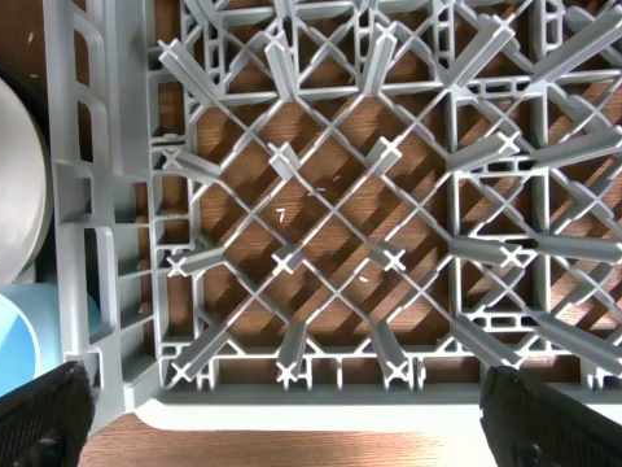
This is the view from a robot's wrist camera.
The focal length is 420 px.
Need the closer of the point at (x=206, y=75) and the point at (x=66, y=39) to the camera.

The point at (x=66, y=39).

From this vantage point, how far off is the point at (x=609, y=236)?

28.2 centimeters.

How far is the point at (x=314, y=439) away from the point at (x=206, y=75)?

25.6 centimeters.

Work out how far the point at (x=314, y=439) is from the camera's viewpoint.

30.1 centimeters.

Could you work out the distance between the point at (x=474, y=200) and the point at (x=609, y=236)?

8.9 centimeters.

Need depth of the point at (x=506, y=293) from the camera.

26.9 centimeters.

